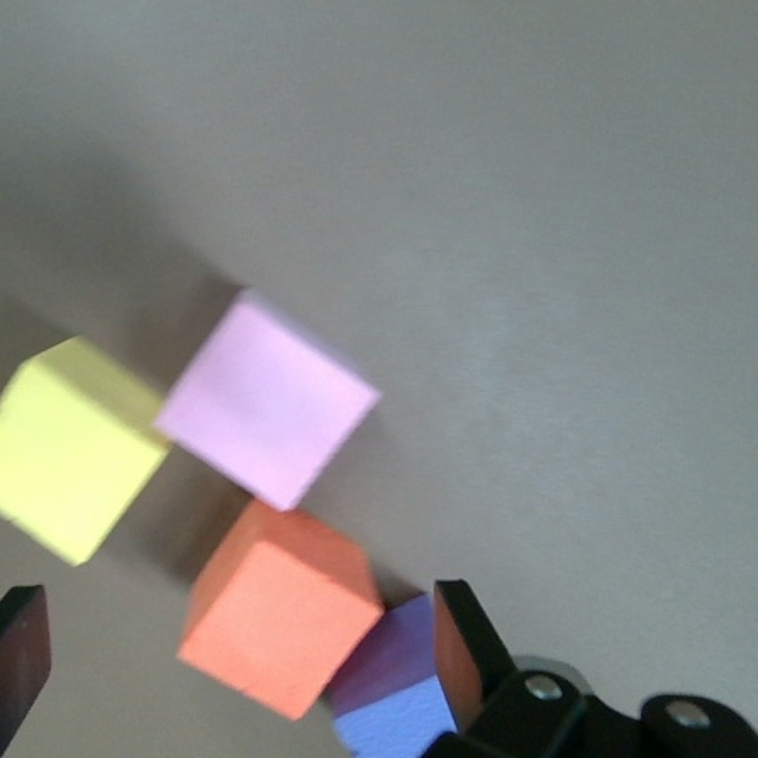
Prompt: In the end effector's frame, what is the left/right and up/down move toward the orange block seen at (282,606), in mm? No need to be exact. Tell me briefly.
Response: About 10 mm to the right and 53 mm down.

Prompt: What is the remaining forward travel for the fingers to reach the orange block seen at (282,606), in mm? No need to be exact. Tell me briefly.
Response: Around 94 mm to go.

